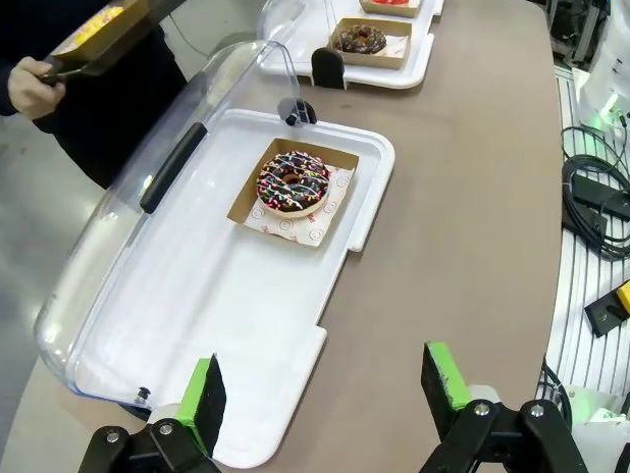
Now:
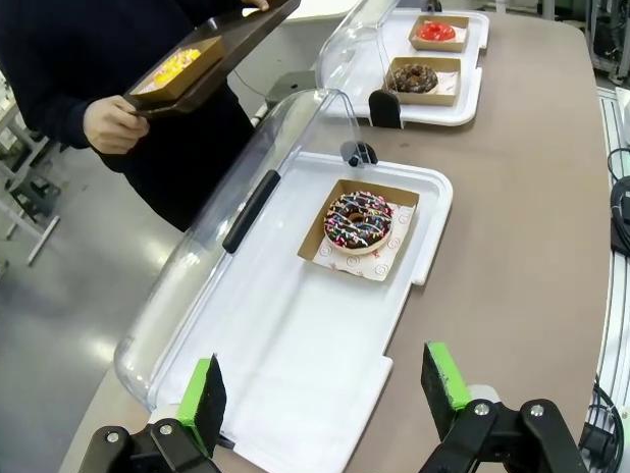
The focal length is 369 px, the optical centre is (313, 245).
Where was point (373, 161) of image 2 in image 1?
[312, 121]
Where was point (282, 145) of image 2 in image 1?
[213, 98]
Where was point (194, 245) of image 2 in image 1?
[116, 202]
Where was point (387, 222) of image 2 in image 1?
[324, 185]
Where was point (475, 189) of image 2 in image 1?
[419, 154]
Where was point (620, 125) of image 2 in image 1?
[574, 105]
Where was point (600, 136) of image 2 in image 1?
[554, 111]
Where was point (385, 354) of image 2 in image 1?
[319, 324]
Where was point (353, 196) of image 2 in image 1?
[288, 156]
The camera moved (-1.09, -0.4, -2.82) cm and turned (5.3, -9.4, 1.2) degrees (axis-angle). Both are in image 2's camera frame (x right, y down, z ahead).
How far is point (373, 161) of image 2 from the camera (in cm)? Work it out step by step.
In image 1: (312, 121)
Lens distortion: small
Without the rotation = (312, 121) rotated by (-5.3, 9.4, -1.2) degrees = (370, 156)
Parallax in y = 156 − 161 = -5 px, too small to triangulate
Depth ≈ 54.9 cm
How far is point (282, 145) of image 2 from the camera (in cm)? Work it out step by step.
In image 1: (213, 98)
Lens distortion: too large to triangulate
Depth ≈ 40.1 cm
